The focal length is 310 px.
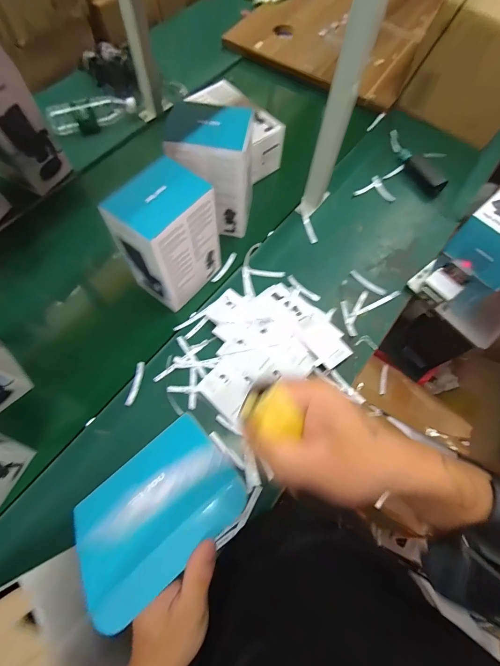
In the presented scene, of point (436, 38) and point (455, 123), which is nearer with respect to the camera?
point (436, 38)

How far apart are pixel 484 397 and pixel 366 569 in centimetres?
138.9

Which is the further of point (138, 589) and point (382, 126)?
point (382, 126)

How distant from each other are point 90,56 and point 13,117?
41.7cm

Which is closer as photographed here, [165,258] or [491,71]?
[165,258]

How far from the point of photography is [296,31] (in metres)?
1.08

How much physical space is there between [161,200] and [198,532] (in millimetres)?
471

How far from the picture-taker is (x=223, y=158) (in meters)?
0.55

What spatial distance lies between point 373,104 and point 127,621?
1.26 m

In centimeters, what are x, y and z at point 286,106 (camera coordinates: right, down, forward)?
(25.2, -155.3, 214.9)

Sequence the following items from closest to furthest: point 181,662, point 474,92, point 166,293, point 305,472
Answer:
point 305,472
point 181,662
point 166,293
point 474,92

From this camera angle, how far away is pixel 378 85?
0.98m

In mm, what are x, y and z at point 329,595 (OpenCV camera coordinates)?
(78, 256, 307)

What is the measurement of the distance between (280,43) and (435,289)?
992 millimetres

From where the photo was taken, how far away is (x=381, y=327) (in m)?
0.67

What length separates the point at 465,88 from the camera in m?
0.85

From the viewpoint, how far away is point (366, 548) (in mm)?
314

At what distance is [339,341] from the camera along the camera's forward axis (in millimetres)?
652

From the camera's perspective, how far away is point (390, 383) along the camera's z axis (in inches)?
32.29

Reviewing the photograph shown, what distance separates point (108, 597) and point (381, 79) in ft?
4.45

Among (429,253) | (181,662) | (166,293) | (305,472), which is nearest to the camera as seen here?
(305,472)

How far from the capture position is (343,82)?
0.54 m

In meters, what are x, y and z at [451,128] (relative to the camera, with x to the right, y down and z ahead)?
(0.597, -0.605, 0.930)
